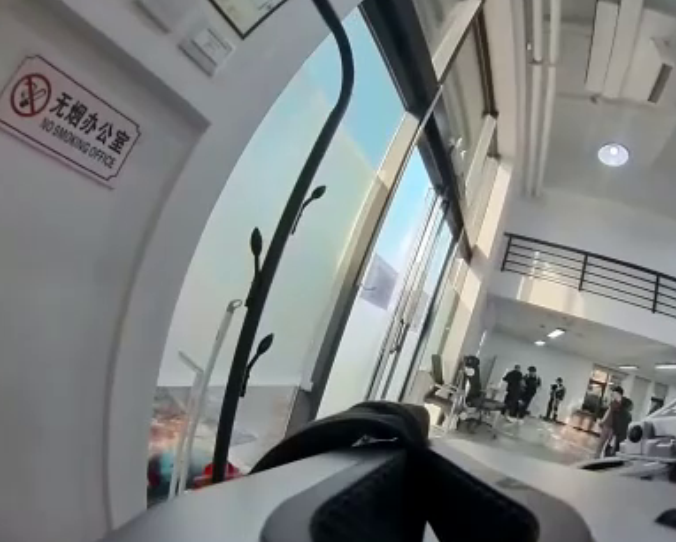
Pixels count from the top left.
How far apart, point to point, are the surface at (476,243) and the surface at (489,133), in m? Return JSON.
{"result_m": 1.69}

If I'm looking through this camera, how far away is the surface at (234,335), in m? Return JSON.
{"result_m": 1.09}

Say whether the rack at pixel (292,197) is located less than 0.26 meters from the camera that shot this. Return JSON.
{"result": false}

